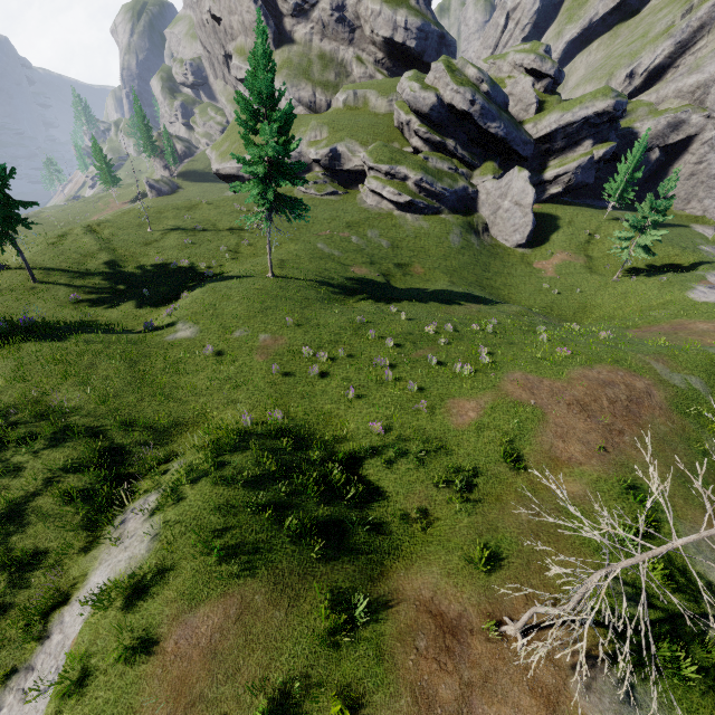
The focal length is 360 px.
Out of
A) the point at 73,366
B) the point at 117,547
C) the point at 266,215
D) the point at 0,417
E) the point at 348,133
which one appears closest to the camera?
the point at 117,547

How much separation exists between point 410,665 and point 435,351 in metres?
15.7

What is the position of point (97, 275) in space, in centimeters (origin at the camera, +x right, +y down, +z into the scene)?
(-2110, -667, 2905)

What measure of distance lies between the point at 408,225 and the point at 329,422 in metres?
34.2

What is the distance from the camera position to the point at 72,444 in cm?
1413

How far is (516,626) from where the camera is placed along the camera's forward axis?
885cm

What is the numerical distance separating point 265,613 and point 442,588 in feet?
15.9

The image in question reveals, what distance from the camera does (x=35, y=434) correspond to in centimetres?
1431

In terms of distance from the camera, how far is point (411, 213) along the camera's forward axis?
45.3m

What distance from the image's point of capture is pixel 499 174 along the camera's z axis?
47.7 m

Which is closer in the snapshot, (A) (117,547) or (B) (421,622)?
(B) (421,622)

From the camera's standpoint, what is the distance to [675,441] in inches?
625

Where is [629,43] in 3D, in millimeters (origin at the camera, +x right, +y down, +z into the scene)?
(44396, -51324, 58344)

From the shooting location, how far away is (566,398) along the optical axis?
17.0 m

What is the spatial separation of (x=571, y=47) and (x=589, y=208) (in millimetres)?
41609

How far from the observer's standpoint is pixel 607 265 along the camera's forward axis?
41812mm

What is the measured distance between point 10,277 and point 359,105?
49.8 meters

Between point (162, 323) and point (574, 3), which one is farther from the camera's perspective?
point (574, 3)

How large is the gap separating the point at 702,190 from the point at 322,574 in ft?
231

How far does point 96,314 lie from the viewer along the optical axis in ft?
82.4

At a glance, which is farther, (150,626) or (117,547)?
(117,547)

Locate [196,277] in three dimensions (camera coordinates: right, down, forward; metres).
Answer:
(-13.55, -6.70, 30.00)

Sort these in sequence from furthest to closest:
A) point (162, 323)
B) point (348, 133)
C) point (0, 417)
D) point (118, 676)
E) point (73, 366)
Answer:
1. point (348, 133)
2. point (162, 323)
3. point (73, 366)
4. point (0, 417)
5. point (118, 676)
